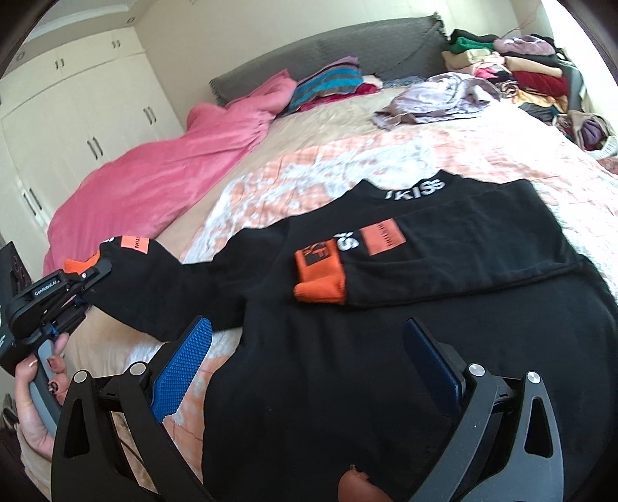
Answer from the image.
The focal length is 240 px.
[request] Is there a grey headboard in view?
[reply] Yep
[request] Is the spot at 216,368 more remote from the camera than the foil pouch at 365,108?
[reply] I don't see a foil pouch.
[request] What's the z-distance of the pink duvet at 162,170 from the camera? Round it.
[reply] Somewhere near 62 centimeters.
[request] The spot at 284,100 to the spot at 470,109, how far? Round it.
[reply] My estimate is 128 centimeters.
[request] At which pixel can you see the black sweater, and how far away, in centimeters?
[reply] 348,348, 18 centimeters
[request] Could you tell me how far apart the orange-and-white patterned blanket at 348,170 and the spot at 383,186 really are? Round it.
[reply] approx 11 centimeters
